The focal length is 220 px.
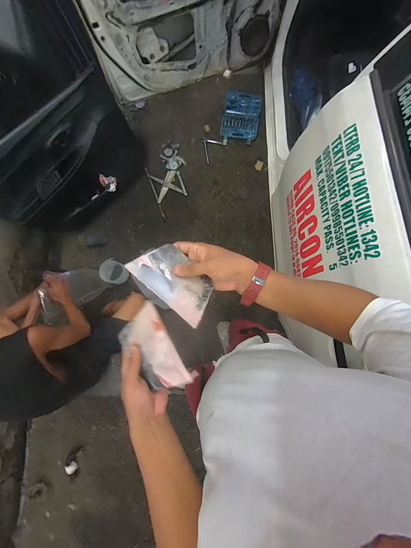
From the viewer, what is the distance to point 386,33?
97.3cm

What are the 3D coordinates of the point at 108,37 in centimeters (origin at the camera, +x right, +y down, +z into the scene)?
(-47.4, -115.4, 105.9)

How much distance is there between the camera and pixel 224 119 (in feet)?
5.40

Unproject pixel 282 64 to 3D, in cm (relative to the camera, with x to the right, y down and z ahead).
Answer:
(49.2, -133.0, 137.7)

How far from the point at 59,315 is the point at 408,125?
1.58m

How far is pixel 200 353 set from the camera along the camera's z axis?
4.600ft

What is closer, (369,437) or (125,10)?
(369,437)

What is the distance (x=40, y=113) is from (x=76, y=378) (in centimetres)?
128.1

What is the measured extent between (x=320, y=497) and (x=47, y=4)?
1.84 metres

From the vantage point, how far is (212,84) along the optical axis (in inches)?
66.75

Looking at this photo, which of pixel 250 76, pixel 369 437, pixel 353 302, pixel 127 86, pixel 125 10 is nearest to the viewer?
pixel 369 437

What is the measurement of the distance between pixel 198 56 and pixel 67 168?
1008 mm

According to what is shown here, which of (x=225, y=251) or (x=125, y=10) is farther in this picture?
(x=125, y=10)

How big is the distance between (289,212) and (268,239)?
0.54 m

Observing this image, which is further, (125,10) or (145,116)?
(145,116)

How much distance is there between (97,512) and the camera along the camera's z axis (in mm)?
1307

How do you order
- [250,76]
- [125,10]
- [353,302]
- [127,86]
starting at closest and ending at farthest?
1. [353,302]
2. [125,10]
3. [127,86]
4. [250,76]

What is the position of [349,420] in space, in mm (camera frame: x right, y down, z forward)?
(140, 142, 209)

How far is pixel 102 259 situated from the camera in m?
1.57

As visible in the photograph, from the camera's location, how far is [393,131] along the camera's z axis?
0.52 meters

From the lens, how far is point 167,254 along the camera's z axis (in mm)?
384

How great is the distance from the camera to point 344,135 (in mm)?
607

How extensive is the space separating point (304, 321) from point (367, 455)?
21.4cm
